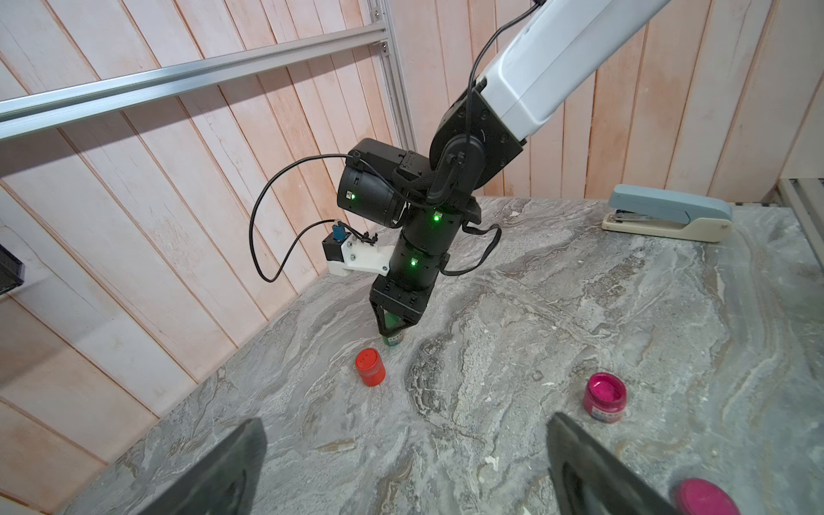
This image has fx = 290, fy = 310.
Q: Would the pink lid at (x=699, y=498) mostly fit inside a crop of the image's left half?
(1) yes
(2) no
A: 2
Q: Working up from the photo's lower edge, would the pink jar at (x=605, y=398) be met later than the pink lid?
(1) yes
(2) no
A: 1
